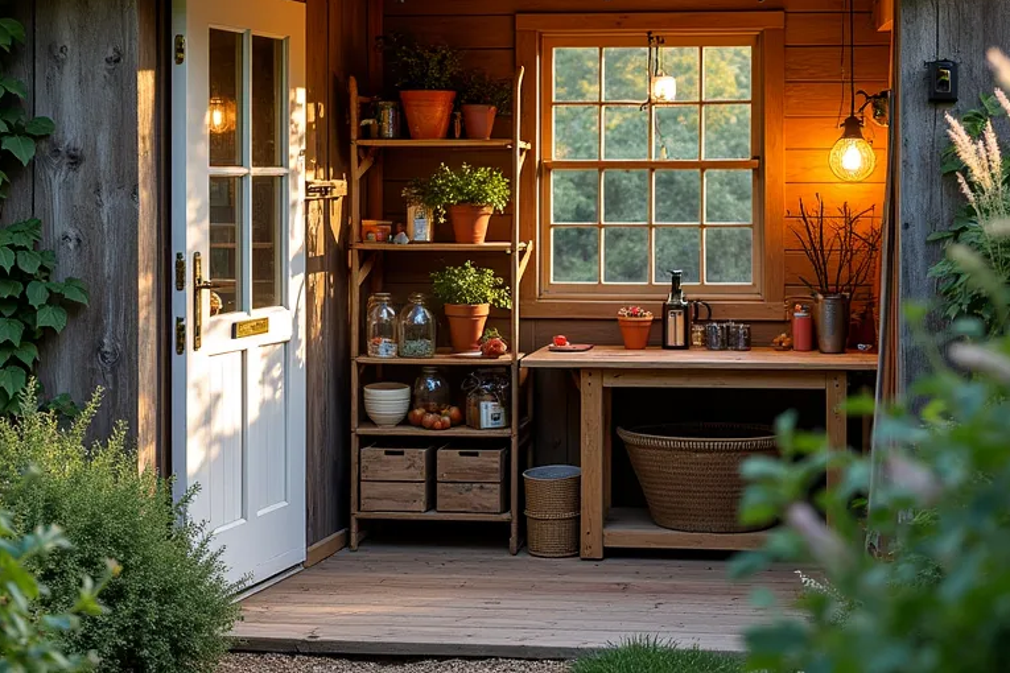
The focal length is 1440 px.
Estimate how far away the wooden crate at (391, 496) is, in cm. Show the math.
Endpoints: (359, 496), (431, 497)
Actual size: about 33.2 cm
Size in the image = sqrt((431 - 359)^2 + (497 - 496)^2) = 72 px
Distance = focal length * actual size / size in the image = 1440 * 33.2 / 72 = 664.0 cm
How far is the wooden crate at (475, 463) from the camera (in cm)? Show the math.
Endpoints: (436, 464), (506, 465)
Actual size: about 32.5 cm
Size in the image = sqrt((506 - 436)^2 + (465 - 464)^2) = 70 px
Distance = focal length * actual size / size in the image = 1440 * 32.5 / 70 = 668.6 cm
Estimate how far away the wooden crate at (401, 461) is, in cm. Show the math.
Endpoints: (360, 463), (433, 465)
Actual size: about 34.4 cm
Size in the image = sqrt((433 - 360)^2 + (465 - 463)^2) = 73 px
Distance = focal length * actual size / size in the image = 1440 * 34.4 / 73 = 678.6 cm
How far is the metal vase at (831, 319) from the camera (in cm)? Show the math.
Endpoints: (831, 293), (831, 353)
Actual size: about 27.9 cm
Size in the image = 353 - 293 = 60 px
Distance = focal length * actual size / size in the image = 1440 * 27.9 / 60 = 669.6 cm
